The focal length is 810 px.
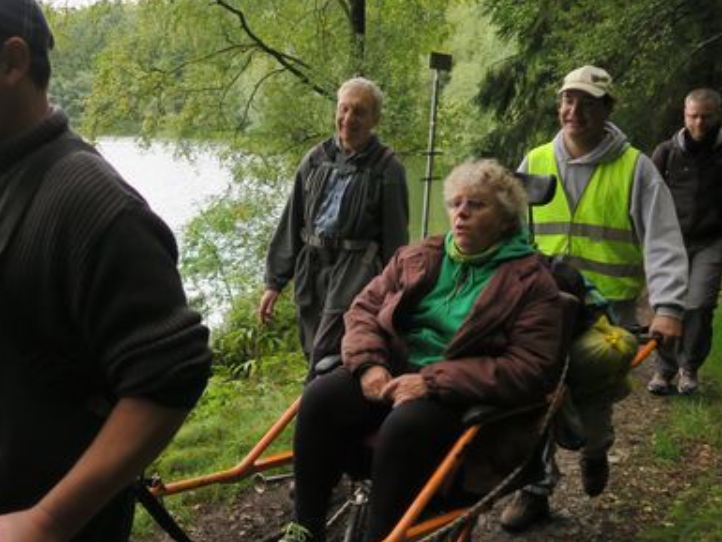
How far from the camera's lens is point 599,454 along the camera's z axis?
3.81 meters

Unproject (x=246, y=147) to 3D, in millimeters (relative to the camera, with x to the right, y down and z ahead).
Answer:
(-1977, -2138, 13838)

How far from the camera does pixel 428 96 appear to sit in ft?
46.1

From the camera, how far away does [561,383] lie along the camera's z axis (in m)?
3.10

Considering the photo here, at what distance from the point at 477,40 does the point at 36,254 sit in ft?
75.2

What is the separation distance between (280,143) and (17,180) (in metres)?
12.4

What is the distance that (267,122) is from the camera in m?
13.7

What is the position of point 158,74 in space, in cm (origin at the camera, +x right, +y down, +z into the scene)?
(-348, -339, 1362)

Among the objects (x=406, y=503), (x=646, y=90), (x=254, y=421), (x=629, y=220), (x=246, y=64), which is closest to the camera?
(x=406, y=503)

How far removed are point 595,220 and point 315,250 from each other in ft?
4.68

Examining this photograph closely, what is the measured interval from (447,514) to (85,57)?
12.7 metres

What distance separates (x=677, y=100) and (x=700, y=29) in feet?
4.58

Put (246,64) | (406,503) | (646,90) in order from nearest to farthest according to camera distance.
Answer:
1. (406,503)
2. (646,90)
3. (246,64)

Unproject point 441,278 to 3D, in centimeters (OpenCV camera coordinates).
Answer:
(33, 3, 341)

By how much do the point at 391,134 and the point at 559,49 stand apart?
3.59m

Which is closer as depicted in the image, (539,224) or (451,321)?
(451,321)

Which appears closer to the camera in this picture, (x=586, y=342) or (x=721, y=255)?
(x=586, y=342)

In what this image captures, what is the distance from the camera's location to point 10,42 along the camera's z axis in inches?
51.9

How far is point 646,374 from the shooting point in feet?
23.0

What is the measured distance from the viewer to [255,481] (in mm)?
4626

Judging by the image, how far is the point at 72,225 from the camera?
1.29m

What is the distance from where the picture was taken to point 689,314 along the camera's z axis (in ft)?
20.5
